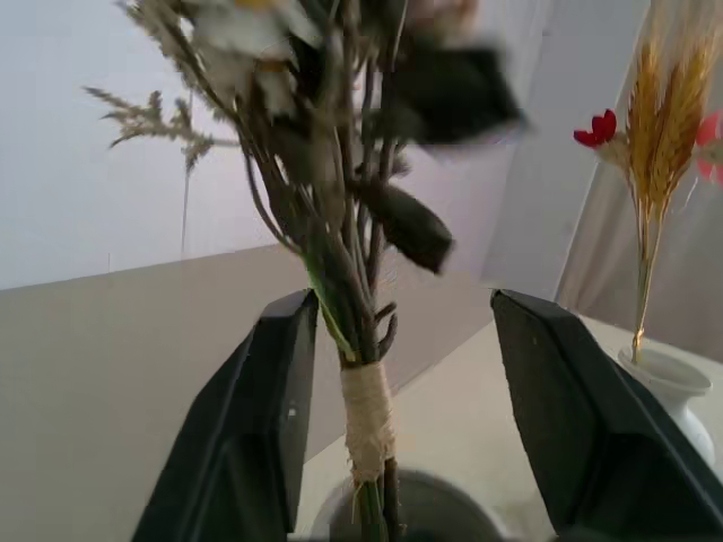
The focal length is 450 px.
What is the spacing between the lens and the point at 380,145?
0.100 meters

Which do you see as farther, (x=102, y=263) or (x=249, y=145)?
(x=102, y=263)

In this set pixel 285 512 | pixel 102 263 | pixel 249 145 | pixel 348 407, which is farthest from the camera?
pixel 102 263

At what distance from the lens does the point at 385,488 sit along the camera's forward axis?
12.6 cm

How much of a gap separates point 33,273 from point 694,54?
24.57 inches

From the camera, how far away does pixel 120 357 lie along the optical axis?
416mm

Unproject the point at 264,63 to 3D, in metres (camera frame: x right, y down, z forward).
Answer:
(-0.019, -0.040, 0.084)

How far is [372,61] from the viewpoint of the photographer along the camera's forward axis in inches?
3.64

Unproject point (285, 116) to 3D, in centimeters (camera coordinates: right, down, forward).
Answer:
(-1.6, -3.2, 9.0)

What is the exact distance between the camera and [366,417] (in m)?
0.113

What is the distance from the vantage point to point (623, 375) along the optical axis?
0.069 m

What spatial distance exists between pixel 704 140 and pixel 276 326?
266 millimetres

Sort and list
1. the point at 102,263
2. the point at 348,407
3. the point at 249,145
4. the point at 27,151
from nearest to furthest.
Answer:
the point at 249,145
the point at 348,407
the point at 27,151
the point at 102,263

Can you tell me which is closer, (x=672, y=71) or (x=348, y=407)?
(x=348, y=407)

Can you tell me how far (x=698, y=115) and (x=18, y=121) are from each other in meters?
0.574

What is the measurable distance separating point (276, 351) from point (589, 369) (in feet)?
0.163

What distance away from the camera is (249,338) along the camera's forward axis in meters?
0.080

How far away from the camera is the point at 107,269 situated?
22.58 inches

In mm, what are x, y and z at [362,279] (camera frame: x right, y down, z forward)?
(0, 1, 105)

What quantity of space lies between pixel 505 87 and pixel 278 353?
7.7 centimetres

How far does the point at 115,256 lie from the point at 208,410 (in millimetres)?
591

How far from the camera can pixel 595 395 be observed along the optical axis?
0.215ft

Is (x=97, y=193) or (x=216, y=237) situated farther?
(x=216, y=237)
